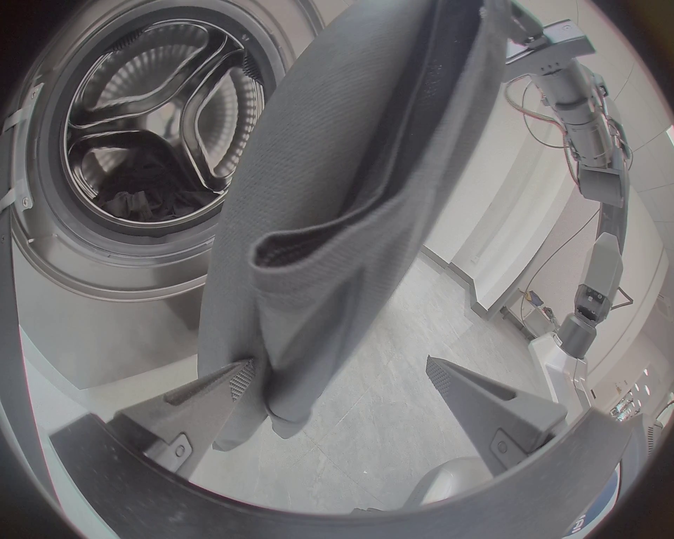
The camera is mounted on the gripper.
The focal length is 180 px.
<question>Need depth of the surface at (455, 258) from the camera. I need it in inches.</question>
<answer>Roughly 85.7 in from the viewpoint.</answer>
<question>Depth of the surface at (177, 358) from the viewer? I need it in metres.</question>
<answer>Depth: 0.311 m.</answer>
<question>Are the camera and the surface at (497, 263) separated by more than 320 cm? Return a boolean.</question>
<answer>False</answer>
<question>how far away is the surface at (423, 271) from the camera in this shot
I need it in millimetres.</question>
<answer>It's about 1628 mm away.</answer>
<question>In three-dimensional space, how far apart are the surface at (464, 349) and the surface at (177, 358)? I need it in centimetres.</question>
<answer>Close to 127.8 cm.</answer>
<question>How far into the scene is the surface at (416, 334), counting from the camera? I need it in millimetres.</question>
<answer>Estimated at 823 mm.</answer>
